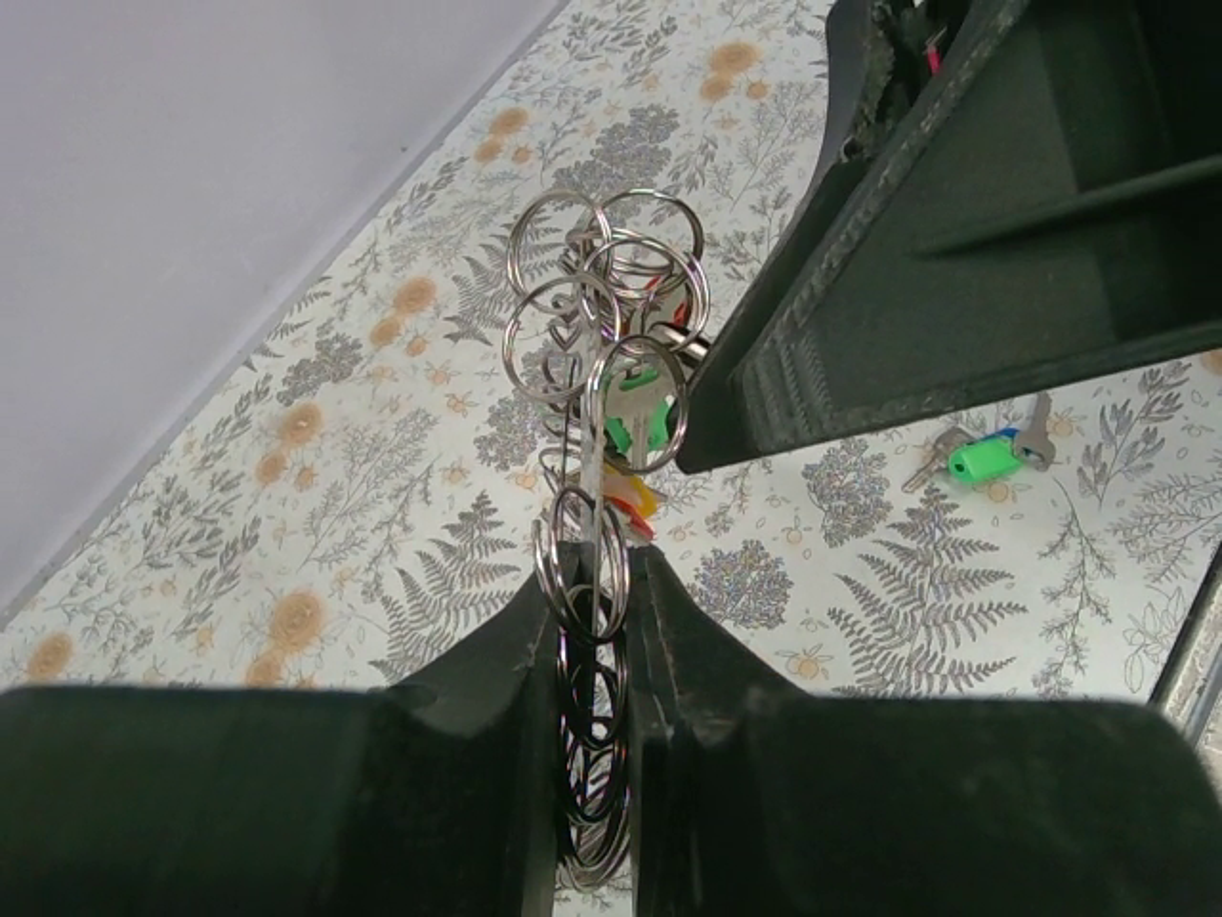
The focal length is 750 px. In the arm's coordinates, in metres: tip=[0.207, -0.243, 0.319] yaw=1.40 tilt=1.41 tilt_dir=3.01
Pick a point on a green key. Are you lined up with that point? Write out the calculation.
Green key: at (978, 463)
Spot straight below the gripper: (744, 775)
Offset right in the picture ≈ 0.154 m
Offset up in the picture ≈ 0.162 m
Picture right, in the arm's axes = (cos(yaw), sin(yaw)) = (cos(1.40), sin(1.40)) = (0.170, 0.985)
Picture up, in the arm's axes = (-sin(yaw), cos(yaw)) = (-0.985, 0.170)
Move = offset right · picture right + offset up · picture up = 0.154 · (0.170, 0.985) + 0.162 · (-0.985, 0.170) = (-0.133, 0.179) m
New position = tip + move = (0.207, -0.243) + (-0.133, 0.179) = (0.074, -0.064) m
Length of the move = √((-0.133)² + 0.179²) = 0.223 m
Lined up (within 0.02 m)? 0.223 ≥ 0.02, so no
